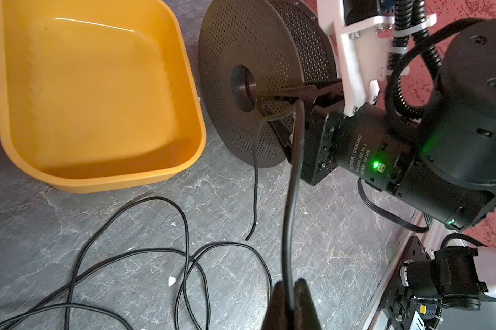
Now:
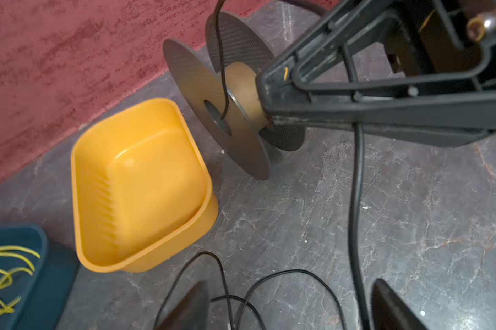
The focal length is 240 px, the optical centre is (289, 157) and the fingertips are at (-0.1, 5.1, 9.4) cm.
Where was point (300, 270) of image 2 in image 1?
[247, 246]
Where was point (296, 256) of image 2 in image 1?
[246, 233]
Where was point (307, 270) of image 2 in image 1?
[253, 248]
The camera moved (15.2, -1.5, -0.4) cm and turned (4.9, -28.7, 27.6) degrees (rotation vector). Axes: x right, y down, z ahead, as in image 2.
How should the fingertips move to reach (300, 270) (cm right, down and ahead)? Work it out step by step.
In image 1: (247, 246)
Lens distortion: small
Corrected for the turn = (247, 246) rotated by (-4.9, 28.7, -27.6) degrees = (426, 258)
Disparity in x = 426 - 300 = 126 px
Pixels from centre = 426 - 289 = 137 px
Depth = (focal length * move right - pixels from centre * move ahead) / disparity = (240 * 15.2 - 137 * (-0.4)) / 126 = (3648 - (-54.8)) / 126 = 3702.8 / 126 = 29.4 cm
Right of the camera ≈ 1.3 cm
Down from the camera ≈ 13.0 cm
Offset = (right, down, depth) - fingertips = (1.3, 13.0, 29.4) - (-0.1, 5.1, 9.4) = (1.4, 7.9, 20.0) cm
If I closed now, would that point be between the fingertips? no
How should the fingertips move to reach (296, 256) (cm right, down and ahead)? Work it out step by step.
In image 1: (246, 233)
Lens distortion: small
Corrected for the turn = (246, 233) rotated by (-4.9, 28.7, -27.6) degrees = (417, 245)
Disparity in x = 417 - 296 = 121 px
Pixels from centre = 417 - 289 = 128 px
Depth = (focal length * move right - pixels from centre * move ahead) / disparity = (240 * 15.2 - 128 * (-0.4)) / 121 = (3648 - (-51.2)) / 121 = 3699.2 / 121 = 30.6 cm
Right of the camera ≈ 0.9 cm
Down from the camera ≈ 11.8 cm
Offset = (right, down, depth) - fingertips = (0.9, 11.8, 30.6) - (-0.1, 5.1, 9.4) = (1.0, 6.7, 21.2) cm
If I closed now, would that point be between the fingertips? no
